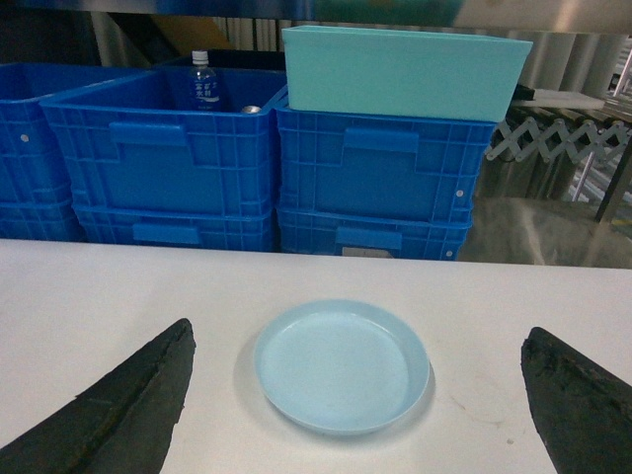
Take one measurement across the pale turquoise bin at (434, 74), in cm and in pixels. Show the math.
Real size ≈ 30.3 cm
Edges: (286, 66), (518, 80)
Apparent size = sqrt((518 - 286)^2 + (80 - 66)^2) = 232 px
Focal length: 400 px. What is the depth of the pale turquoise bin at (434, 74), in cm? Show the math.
Distance from the camera = focal length * real size / apparent size = 400 * 30.3 / 232 = 52.2 cm
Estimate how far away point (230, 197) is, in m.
0.594
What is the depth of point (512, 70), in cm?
50.3
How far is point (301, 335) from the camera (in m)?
0.468
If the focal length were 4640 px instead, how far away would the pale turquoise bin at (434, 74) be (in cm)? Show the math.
Distance from the camera = focal length * real size / apparent size = 4640 * 30.3 / 232 = 606.0 cm
